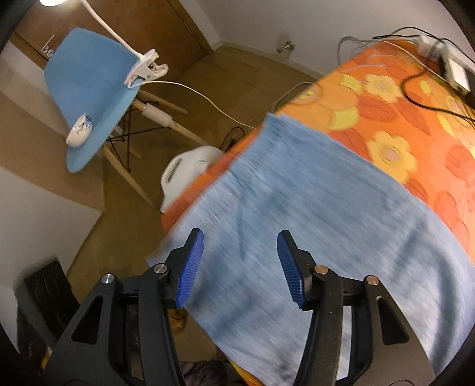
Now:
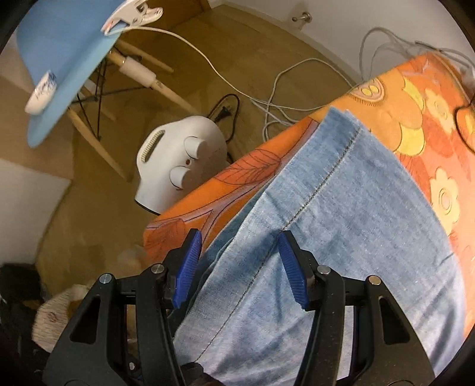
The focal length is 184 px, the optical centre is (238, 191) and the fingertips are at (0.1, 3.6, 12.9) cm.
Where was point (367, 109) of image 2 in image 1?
[301, 109]
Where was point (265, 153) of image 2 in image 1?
[232, 152]
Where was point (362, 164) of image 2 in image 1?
[291, 142]
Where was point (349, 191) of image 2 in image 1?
[284, 161]
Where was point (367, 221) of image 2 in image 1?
[300, 177]
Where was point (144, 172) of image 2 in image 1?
[167, 190]
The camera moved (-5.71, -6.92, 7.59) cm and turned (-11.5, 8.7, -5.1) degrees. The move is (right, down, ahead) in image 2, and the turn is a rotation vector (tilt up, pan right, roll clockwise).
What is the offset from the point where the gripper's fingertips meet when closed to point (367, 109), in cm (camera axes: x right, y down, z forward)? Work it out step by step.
In image 1: (301, 109)
Lens distortion: too large to triangulate
Depth by eye ≈ 12.8 cm
Right of the camera ≈ 12.1 cm
Down from the camera ≈ -7.6 cm
From the fingertips = (right, down, depth) − fingertips = (12.1, -7.6, 12.8) − (0.1, 3.6, 12.9) = (12.0, -11.2, -0.1) cm
Between the fingers? no
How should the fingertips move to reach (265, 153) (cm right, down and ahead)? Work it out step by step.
In image 1: (232, 152)
Lens distortion: small
Corrected for the turn = (232, 152) rotated by (11.5, -8.7, 5.1) degrees = (208, 108)
Disparity in x = 208 − 265 = -57 px
Pixels from centre = 208 − 238 = -30 px
Depth = (focal length × move right − pixels from centre × move ahead) ÷ disparity = (184 × (-5.71) − (-30) × 7.59) ÷ (-57) = (-1050.64 − (-227.7)) ÷ (-57) = -822.94 ÷ (-57) = 14.4 cm
Right of the camera = (x − centre x) × depth ÷ focal length = (265 − 238) × 14.4 ÷ 184 = 2.1 cm
Down from the camera = (y − centre y) × depth ÷ focal length = (153 − 191) × 14.4 ÷ 184 = -3.0 cm
From the fingertips = (right, down, depth) − fingertips = (2.1, -3.0, 14.4) − (0.1, 3.6, 12.9) = (2.0, -6.6, 1.5) cm
Between the fingers? no
